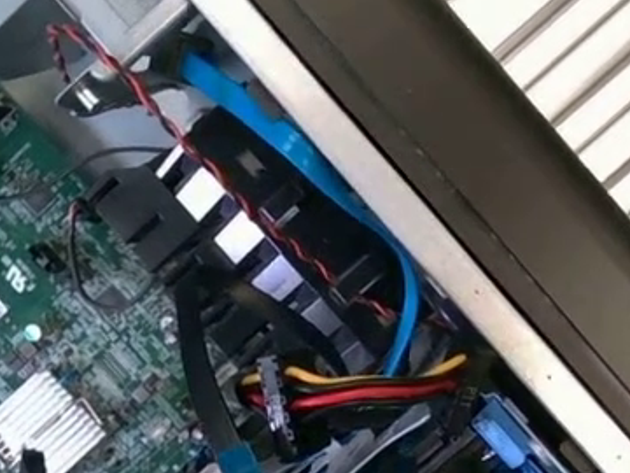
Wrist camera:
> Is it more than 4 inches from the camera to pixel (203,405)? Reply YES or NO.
YES
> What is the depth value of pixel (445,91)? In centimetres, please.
Approx. 16.9 centimetres
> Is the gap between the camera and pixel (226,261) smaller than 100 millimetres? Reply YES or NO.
NO
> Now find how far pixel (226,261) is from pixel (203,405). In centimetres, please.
Approx. 10.2 centimetres
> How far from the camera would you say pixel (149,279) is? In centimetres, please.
Approx. 33.9 centimetres
